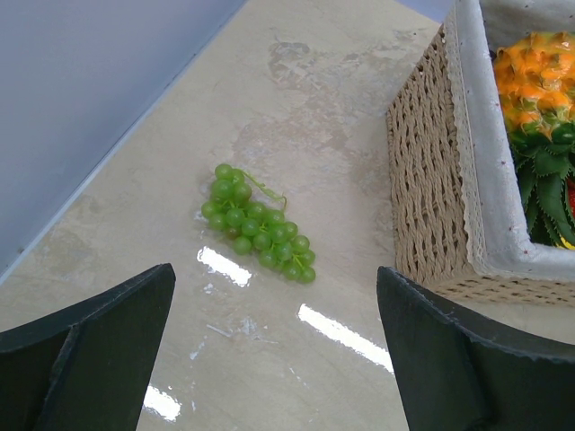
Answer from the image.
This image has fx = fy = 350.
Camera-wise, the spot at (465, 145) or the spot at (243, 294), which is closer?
spot at (465, 145)
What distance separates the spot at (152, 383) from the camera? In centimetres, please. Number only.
32.5
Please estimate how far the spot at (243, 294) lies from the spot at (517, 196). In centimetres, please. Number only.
25.7
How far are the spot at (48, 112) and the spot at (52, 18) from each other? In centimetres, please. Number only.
8.4
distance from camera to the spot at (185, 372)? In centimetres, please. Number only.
33.1
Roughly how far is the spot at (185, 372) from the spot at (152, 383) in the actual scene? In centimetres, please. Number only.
3.1
